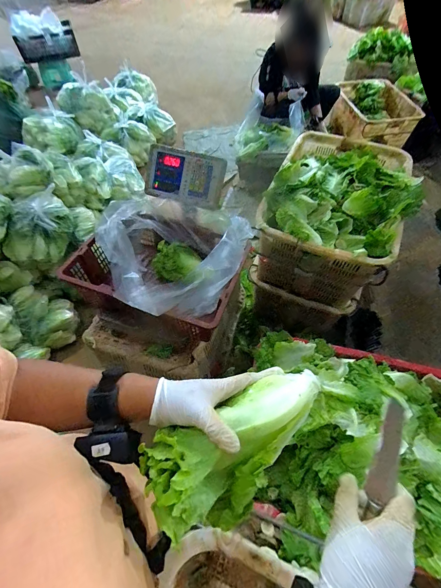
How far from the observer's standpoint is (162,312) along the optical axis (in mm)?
653

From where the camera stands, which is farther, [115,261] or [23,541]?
[115,261]

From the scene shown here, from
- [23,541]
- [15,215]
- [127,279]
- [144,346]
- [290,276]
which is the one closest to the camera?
[23,541]

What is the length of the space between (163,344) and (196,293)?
28.0cm

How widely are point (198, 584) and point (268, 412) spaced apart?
1.928 ft

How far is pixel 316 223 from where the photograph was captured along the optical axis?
956 millimetres

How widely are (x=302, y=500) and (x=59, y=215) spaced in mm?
1475

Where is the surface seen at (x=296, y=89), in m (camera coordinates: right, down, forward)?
(0.512, -1.374, 1.868)

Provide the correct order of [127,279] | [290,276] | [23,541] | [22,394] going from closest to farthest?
1. [23,541]
2. [22,394]
3. [127,279]
4. [290,276]

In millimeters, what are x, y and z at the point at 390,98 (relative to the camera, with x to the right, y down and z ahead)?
(1326, -1528, 2171)

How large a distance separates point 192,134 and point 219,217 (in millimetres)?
2008

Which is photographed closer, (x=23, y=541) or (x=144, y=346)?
(x=23, y=541)

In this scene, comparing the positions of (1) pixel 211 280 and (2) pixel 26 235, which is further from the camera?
(2) pixel 26 235

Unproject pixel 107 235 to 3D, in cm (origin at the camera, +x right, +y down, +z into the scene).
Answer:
(-26.6, -13.8, 65.5)

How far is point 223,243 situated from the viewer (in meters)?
0.646

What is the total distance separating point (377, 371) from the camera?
77.1 centimetres

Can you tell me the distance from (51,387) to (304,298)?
1004 mm

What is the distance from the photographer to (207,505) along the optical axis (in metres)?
0.289

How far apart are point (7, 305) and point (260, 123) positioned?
1.808 metres

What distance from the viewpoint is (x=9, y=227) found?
1233 millimetres

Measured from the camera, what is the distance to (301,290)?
3.717 ft

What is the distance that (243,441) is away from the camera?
0.978 feet

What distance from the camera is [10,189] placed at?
132.5 cm
